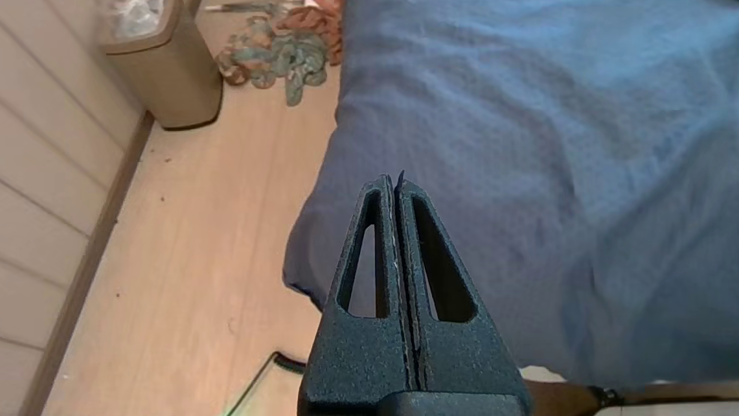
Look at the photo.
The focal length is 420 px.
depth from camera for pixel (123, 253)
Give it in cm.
The camera is 109.1 cm from pixel (123, 253).

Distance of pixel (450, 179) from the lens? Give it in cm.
About 30.6 cm from the camera.

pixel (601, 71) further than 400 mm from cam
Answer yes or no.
No

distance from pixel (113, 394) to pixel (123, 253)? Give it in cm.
My estimate is 35.2 cm.

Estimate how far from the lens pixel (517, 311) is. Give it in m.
Roughly 0.328 m from the viewpoint.

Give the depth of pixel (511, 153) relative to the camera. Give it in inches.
Estimated at 11.9 in.

